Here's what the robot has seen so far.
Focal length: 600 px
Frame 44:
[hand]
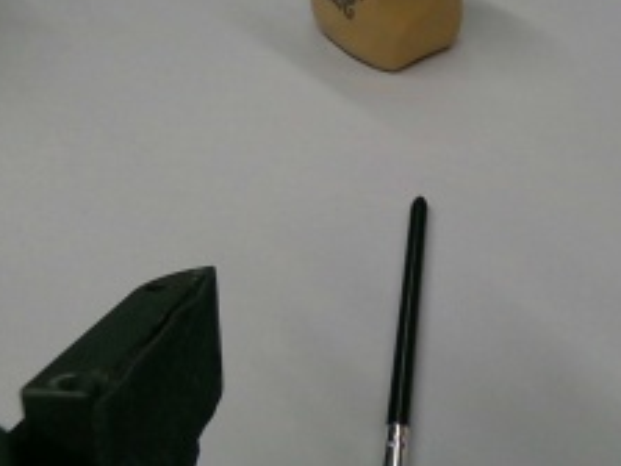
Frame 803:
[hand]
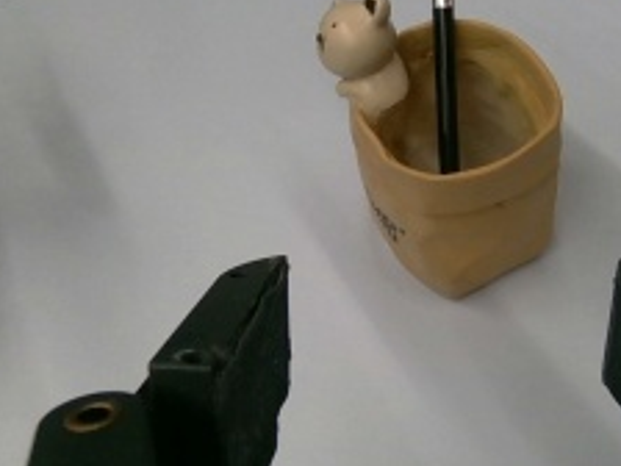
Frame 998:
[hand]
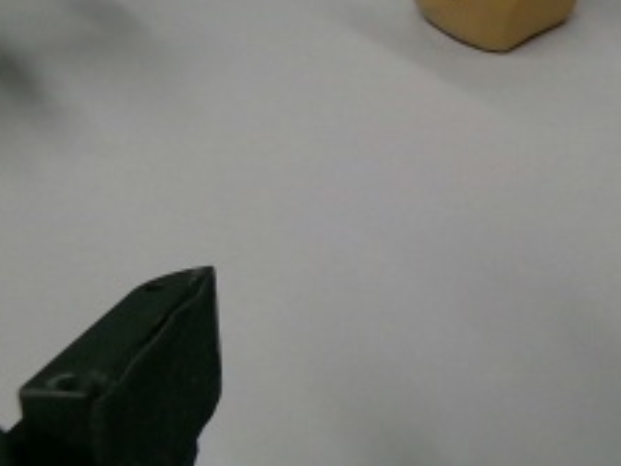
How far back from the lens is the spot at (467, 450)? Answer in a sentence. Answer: The camera is 15.8 cm from the spot at (467, 450).
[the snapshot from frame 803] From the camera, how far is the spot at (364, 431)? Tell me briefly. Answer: Depth: 21.9 cm.
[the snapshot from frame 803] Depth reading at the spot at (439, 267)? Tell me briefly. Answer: Maybe 21.9 cm.
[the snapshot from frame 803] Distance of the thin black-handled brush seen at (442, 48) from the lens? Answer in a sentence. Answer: The depth is 20.9 cm.
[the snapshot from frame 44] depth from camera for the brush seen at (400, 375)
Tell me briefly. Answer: About 19.5 cm.
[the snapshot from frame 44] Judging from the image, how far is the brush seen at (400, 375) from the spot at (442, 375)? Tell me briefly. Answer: About 1.4 cm.
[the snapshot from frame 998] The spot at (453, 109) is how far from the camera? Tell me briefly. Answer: 26.1 cm.
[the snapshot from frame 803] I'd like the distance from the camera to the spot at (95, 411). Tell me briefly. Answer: Maybe 7.2 cm.
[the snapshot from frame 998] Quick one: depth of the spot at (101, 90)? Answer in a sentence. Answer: It's 34.8 cm away.
